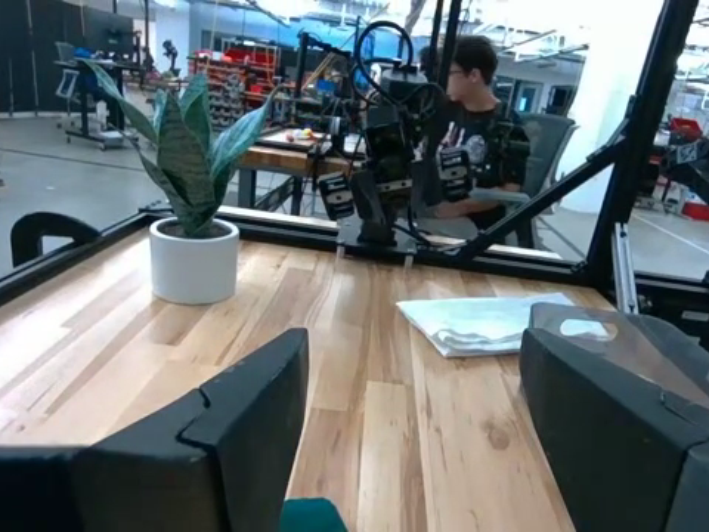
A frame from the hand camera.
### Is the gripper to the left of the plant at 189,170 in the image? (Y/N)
N

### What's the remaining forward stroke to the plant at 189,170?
0.393 meters

